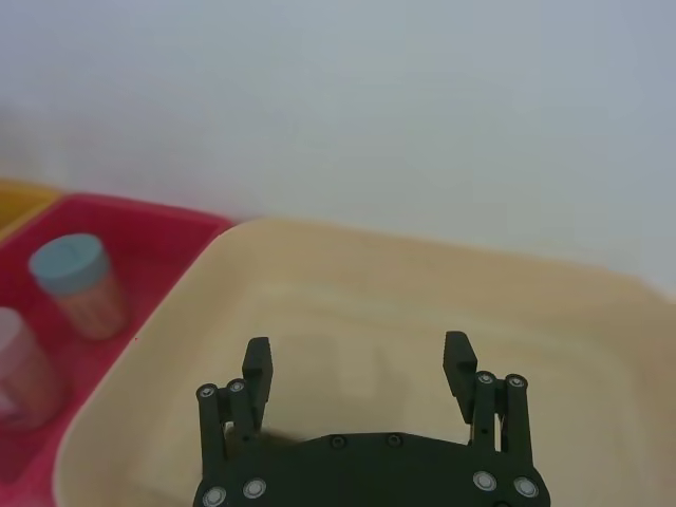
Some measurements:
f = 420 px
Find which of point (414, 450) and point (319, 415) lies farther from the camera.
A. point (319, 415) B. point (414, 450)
A. point (319, 415)
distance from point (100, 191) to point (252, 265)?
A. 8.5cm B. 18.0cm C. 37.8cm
B. 18.0cm
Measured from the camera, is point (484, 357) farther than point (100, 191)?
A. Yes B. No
B. No
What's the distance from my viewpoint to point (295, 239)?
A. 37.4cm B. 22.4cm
A. 37.4cm
